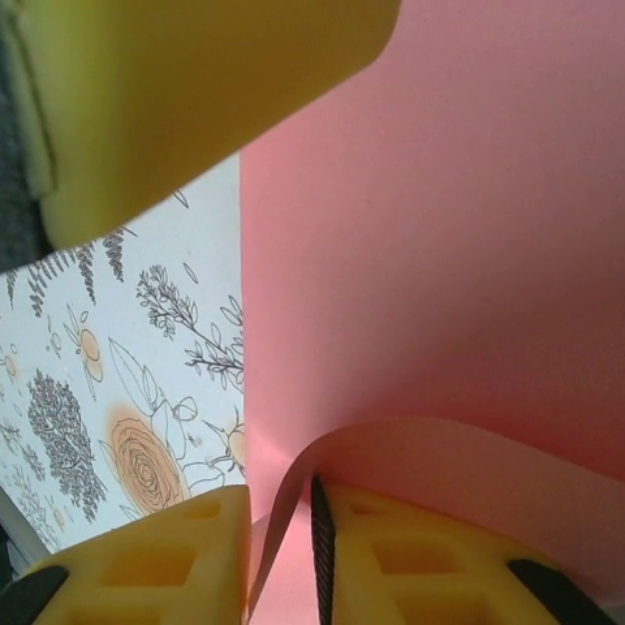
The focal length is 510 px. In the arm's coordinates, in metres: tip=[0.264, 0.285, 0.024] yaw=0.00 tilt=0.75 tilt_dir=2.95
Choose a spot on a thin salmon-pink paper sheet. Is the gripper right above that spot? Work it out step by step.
Thin salmon-pink paper sheet: at (466, 224)
Where the gripper would land: (311, 486)
Offset right in the picture: about 0.024 m
Offset up in the picture: about 0.052 m
Picture right, in the arm's axes = (cos(yaw), sin(yaw)) = (cos(0.00), sin(0.00)) = (1.000, 0.000)
Picture up, in the arm's axes = (-sin(yaw), cos(yaw)) = (0.000, 1.000)
Move = offset right * picture right + offset up * picture up = 0.024 * (1.000, 0.000) + 0.052 * (0.000, 1.000) = (0.024, 0.052) m
Goal = tip + move = (0.264, 0.285) + (0.024, 0.052) = (0.288, 0.337) m
Length of the move = sqrt(0.024^2 + 0.052^2) = 0.057 m
Lined up (within 0.02 m)? 0.057 >= 0.02, so no
